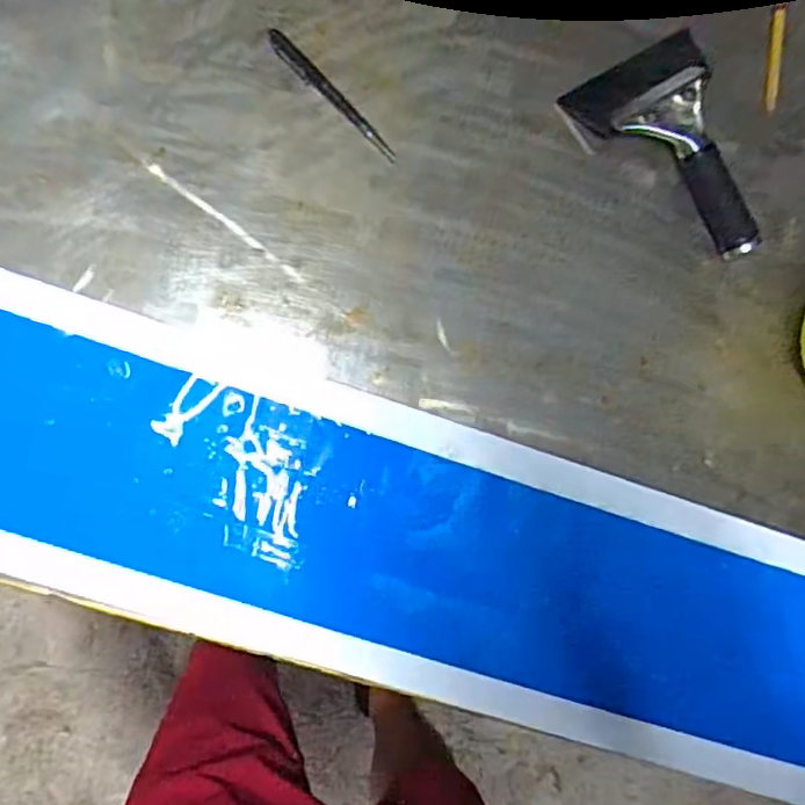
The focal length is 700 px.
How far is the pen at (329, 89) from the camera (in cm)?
51.9
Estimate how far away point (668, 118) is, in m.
0.518
